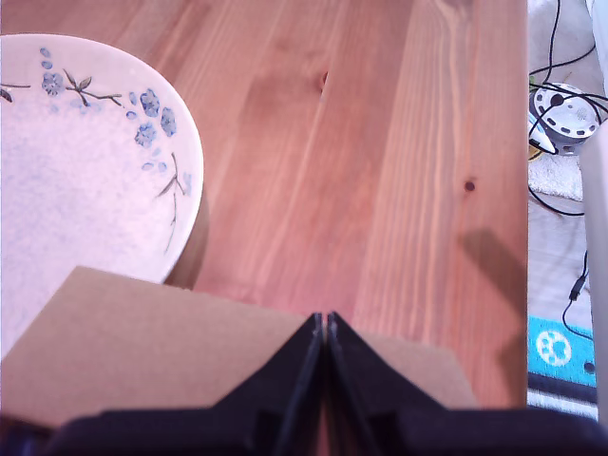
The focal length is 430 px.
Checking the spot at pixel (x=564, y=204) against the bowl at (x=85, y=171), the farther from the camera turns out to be the spot at pixel (x=564, y=204).
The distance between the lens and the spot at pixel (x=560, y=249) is 109.7 centimetres.
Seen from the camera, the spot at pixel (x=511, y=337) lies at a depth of 20.9 centimetres.
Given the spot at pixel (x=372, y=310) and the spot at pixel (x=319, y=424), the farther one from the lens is the spot at pixel (x=372, y=310).
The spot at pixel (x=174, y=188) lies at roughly 22.4 centimetres from the camera.
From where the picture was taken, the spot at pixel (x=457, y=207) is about 24.1 centimetres away.
